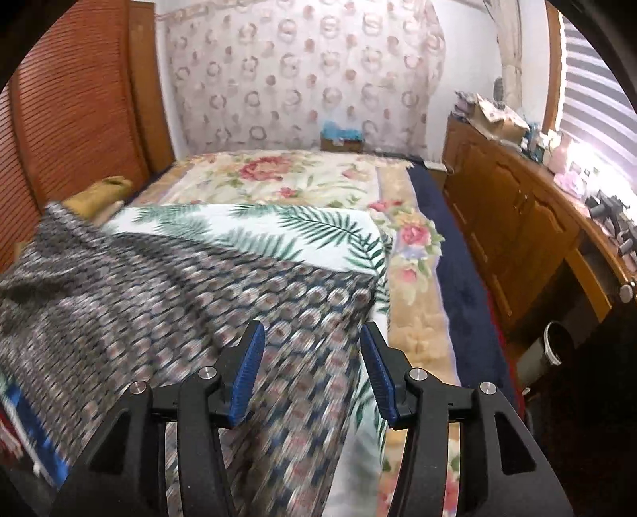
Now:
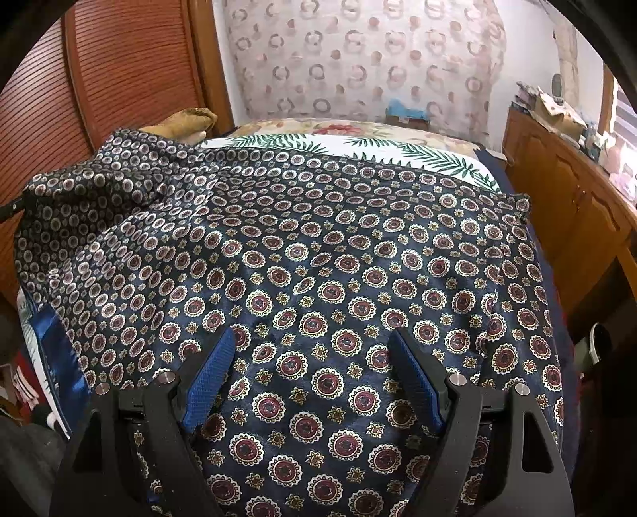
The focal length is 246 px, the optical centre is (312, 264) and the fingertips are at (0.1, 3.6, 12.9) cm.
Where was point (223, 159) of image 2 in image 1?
[124, 247]
